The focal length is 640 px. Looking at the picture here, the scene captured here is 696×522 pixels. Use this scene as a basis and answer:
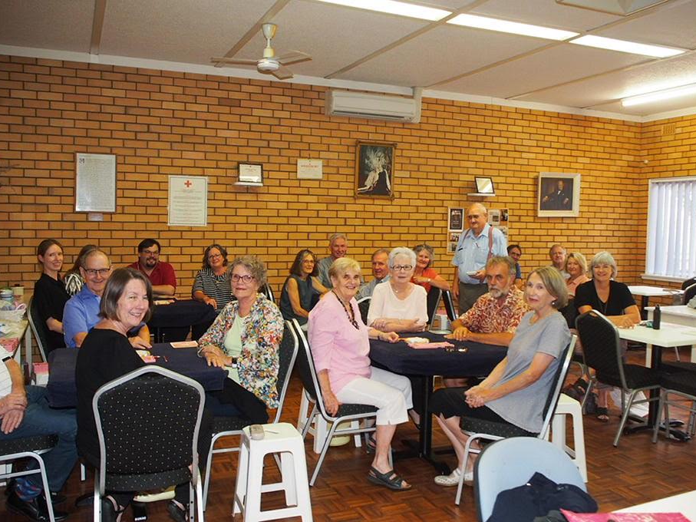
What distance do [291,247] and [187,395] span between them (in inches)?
187

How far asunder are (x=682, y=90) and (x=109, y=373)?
7.10 m

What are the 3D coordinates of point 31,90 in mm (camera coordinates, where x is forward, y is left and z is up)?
(6036, 2966, 1602)

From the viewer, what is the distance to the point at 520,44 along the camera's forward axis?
18.5 ft

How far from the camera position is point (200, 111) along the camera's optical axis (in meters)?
6.67

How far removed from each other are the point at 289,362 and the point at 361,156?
4348 mm

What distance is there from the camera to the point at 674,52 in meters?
5.82

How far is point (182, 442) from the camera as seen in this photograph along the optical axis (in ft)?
8.40

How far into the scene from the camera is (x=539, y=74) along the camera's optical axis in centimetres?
683

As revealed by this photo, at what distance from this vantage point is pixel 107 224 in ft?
21.0

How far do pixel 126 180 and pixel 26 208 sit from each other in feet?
3.13

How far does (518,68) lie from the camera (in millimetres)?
6575

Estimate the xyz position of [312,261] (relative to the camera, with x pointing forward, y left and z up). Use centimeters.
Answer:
(627, 34, 0)

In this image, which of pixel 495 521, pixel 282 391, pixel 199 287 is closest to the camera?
pixel 495 521

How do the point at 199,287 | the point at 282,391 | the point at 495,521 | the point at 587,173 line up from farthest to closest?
the point at 587,173
the point at 199,287
the point at 282,391
the point at 495,521

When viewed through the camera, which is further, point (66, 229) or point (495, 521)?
point (66, 229)

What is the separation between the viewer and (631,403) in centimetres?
450

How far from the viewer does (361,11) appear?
190 inches

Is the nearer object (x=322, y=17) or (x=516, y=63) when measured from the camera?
(x=322, y=17)

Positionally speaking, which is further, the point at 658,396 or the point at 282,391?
the point at 658,396

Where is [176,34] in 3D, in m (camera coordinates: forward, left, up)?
(5.49, 1.46, 1.93)

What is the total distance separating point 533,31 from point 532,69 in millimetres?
1380

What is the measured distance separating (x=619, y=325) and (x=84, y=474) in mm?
3936
